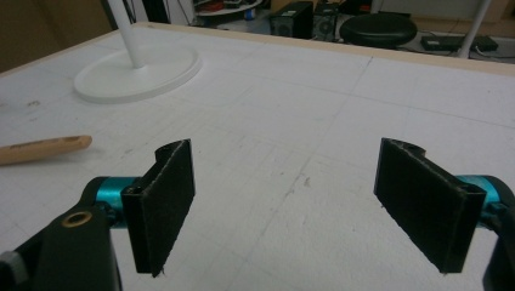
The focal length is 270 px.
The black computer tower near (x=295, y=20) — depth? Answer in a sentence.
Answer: It's about 167.9 centimetres away.
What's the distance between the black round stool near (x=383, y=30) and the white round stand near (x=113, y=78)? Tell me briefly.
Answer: Around 105.1 centimetres, point to point.
